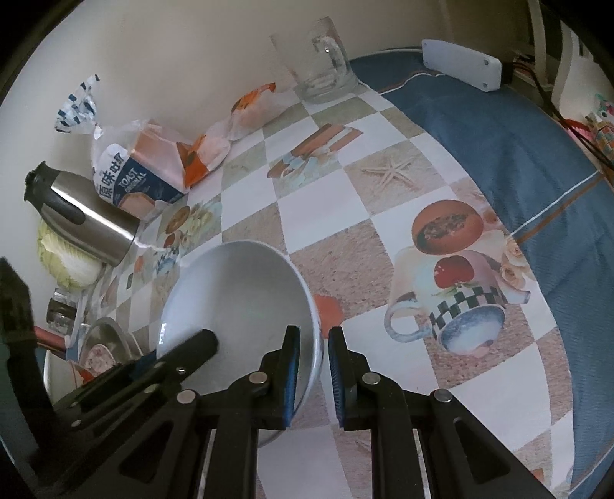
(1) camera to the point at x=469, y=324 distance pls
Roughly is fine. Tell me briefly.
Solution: That's 0.11 m.
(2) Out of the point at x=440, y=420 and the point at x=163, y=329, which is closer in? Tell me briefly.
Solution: Looks like the point at x=440, y=420.
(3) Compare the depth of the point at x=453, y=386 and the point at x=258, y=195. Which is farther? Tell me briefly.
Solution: the point at x=258, y=195
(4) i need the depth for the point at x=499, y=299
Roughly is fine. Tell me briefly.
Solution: Maybe 0.11 m.
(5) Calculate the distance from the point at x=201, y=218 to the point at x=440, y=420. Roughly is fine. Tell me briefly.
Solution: The distance is about 0.28 m.
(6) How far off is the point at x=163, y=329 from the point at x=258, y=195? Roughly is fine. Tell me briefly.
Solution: Estimated: 0.15 m.
